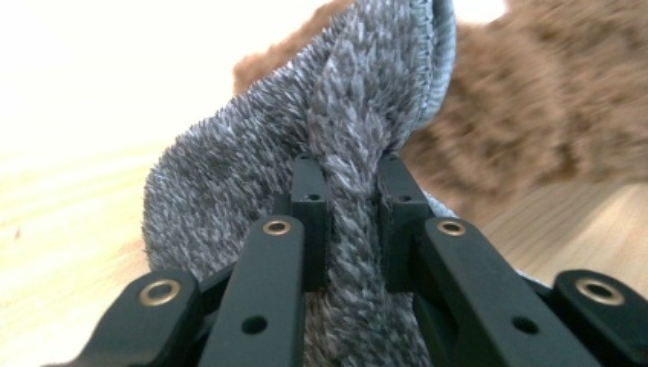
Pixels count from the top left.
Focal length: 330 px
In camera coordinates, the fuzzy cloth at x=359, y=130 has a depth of 10.0 cm.
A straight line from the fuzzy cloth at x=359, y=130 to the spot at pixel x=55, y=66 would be 24.3 cm long.
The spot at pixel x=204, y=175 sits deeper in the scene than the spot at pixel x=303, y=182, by 3.7 cm.
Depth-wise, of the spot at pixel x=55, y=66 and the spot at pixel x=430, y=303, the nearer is the spot at pixel x=430, y=303.
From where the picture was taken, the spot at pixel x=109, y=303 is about 14.6 cm away.
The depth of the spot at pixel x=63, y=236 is 16.0 cm.
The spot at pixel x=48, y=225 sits 16.2 cm from the camera.
